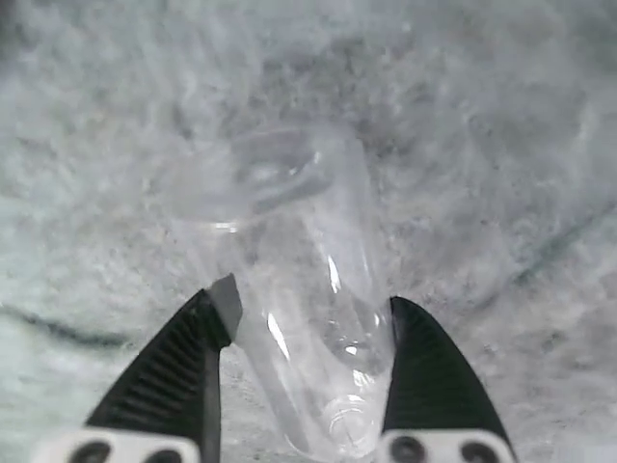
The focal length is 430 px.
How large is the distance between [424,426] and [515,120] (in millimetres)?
78

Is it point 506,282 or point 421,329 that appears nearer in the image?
point 421,329

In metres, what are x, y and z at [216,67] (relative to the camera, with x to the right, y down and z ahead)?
(-0.024, -0.039, 0.103)

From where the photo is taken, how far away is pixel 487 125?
113mm

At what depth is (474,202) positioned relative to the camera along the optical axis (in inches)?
4.96

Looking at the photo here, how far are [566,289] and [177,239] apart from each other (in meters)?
0.126

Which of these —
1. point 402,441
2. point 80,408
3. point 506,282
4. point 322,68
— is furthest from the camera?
point 80,408

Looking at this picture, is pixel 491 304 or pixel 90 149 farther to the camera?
pixel 491 304

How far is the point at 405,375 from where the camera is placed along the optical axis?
0.097 metres

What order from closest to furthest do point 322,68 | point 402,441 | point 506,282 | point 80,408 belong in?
point 402,441
point 322,68
point 506,282
point 80,408

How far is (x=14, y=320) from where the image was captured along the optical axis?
0.482 ft

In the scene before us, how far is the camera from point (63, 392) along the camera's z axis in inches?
6.65

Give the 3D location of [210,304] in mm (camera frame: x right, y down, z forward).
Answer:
(-30, 20, 122)

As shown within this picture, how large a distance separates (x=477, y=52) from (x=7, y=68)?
0.111m

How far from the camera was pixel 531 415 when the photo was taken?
186mm

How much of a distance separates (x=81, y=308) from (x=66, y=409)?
61 mm

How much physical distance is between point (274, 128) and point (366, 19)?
1.28 inches

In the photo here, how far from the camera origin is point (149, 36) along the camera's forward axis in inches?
3.88

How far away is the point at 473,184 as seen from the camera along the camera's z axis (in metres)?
0.123

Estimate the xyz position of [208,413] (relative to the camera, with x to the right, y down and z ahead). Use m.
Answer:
(-0.023, 0.037, 0.090)

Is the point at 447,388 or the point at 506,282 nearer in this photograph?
the point at 447,388

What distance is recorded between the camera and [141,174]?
0.118 m

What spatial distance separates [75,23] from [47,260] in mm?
72
